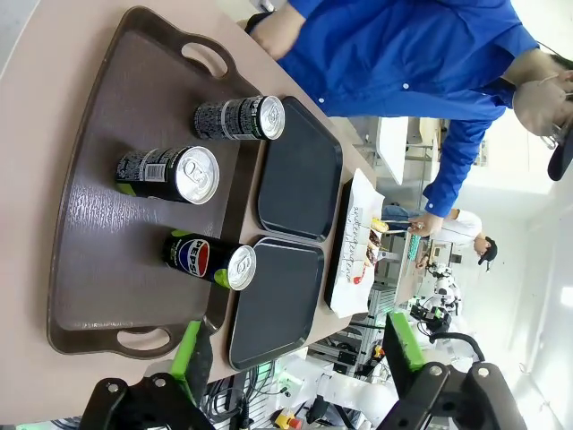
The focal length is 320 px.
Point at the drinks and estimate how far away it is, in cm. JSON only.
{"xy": [171, 173], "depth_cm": 26.0}
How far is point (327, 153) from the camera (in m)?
0.778
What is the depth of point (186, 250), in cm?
36.0
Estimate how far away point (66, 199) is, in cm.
27.4
